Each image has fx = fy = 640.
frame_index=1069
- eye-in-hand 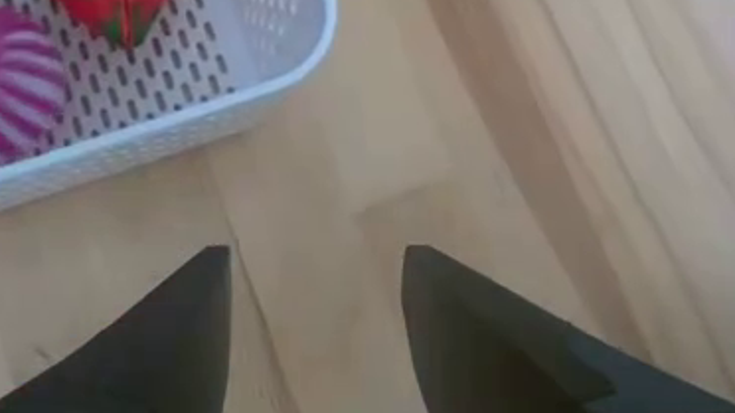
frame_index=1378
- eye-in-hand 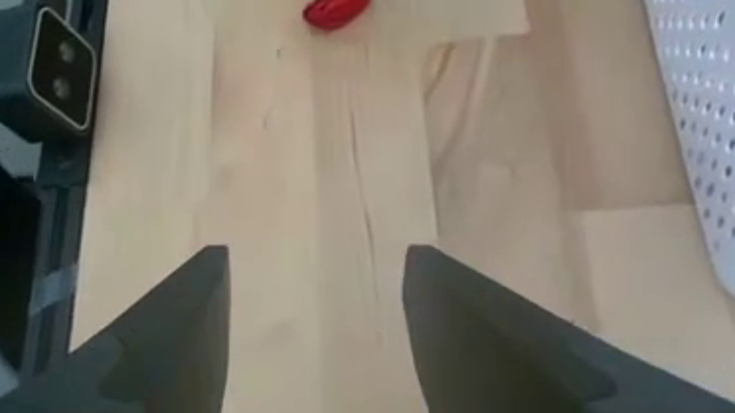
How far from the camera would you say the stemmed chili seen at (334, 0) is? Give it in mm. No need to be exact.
277 millimeters.

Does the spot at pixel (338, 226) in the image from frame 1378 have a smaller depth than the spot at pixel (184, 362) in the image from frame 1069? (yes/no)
No.

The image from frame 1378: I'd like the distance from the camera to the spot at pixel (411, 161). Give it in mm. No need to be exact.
262 millimeters.

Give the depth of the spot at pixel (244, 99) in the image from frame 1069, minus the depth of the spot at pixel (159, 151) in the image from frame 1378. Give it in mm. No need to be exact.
-110 millimeters.

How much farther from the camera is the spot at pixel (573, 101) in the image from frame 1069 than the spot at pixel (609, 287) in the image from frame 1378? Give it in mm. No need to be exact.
42 millimeters.

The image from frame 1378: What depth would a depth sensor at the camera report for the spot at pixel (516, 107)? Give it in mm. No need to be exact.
265 millimeters.

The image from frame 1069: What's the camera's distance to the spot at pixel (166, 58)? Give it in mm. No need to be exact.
236 millimeters.

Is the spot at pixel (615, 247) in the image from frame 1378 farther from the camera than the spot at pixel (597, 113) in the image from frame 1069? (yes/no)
No.

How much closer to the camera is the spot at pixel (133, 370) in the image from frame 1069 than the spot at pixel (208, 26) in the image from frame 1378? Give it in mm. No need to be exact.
229 millimeters.

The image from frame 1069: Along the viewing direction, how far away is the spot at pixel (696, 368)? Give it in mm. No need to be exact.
281 millimeters.

